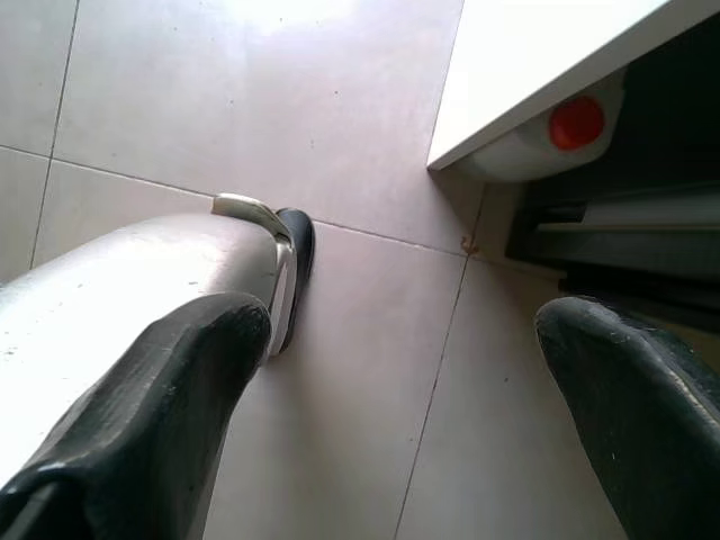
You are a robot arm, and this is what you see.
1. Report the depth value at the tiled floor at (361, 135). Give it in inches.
24 inches.
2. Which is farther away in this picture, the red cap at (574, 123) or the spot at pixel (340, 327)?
The spot at pixel (340, 327).
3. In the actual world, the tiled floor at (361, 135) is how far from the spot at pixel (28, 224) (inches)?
18 inches.
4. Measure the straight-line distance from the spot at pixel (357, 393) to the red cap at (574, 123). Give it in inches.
18 inches.
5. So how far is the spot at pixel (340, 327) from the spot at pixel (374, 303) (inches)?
2 inches.
